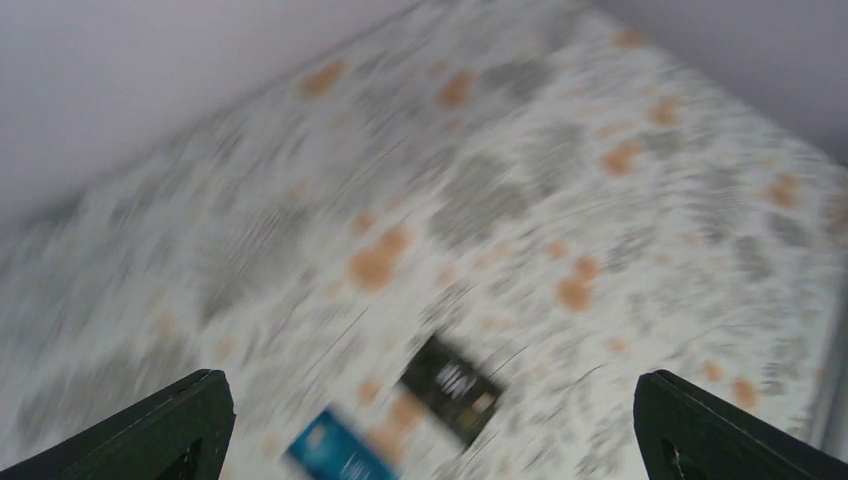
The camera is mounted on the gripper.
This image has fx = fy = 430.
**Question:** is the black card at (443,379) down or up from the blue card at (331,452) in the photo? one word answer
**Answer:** up

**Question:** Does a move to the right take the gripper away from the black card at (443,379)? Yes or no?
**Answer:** No.

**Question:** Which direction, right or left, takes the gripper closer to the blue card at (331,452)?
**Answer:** left

